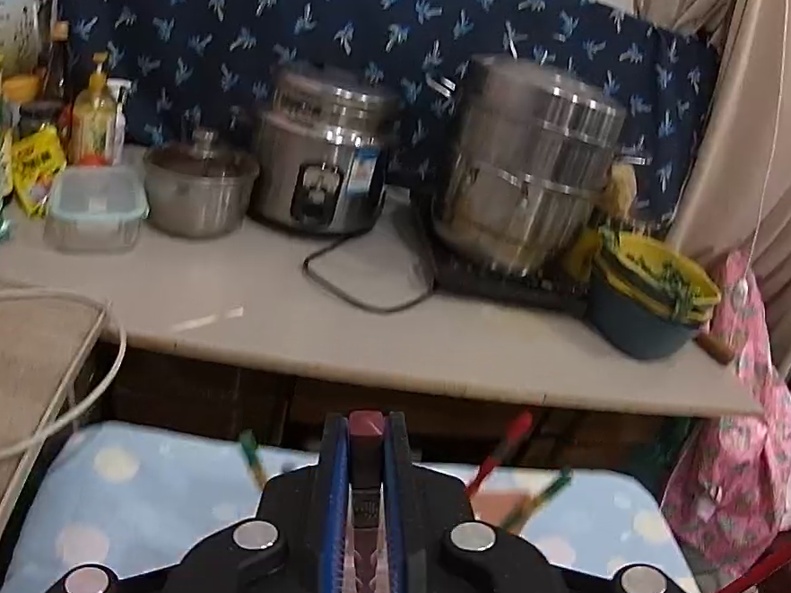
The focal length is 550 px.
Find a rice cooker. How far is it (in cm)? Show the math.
Pixel: (323, 161)
Endpoints: (306, 236), (335, 74)
Size in pixels = sqrt((335 - 306)^2 + (236 - 74)^2) = 165 px
Physical size ≈ 26.5 cm
Distance from the camera = focal length * physical size / size in pixels = 550 * 26.5 / 165 = 88.3 cm
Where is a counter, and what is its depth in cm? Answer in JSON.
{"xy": [273, 322], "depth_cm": 69.7}
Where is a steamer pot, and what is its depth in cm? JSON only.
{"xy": [529, 161], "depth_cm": 77.5}
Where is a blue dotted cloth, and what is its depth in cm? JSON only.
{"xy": [112, 510], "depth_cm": 43.6}
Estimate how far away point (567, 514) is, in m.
0.55
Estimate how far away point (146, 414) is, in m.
0.81
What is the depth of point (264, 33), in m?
1.00
